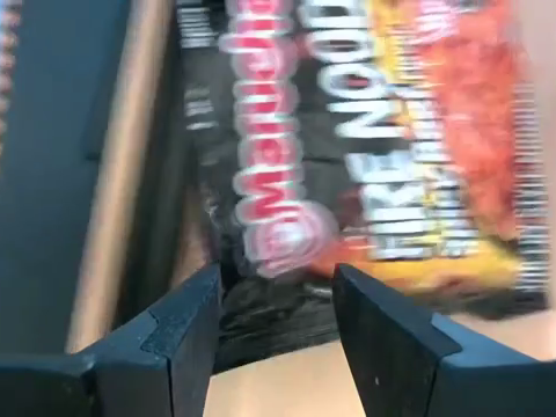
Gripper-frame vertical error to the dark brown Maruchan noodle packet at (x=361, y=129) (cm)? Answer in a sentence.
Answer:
Move the gripper 4.0 cm up.
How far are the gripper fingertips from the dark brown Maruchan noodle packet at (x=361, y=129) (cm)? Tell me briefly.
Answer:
5.2 cm.
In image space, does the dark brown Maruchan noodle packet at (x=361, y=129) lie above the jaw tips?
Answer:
Yes.
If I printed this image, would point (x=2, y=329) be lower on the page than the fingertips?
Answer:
Yes.
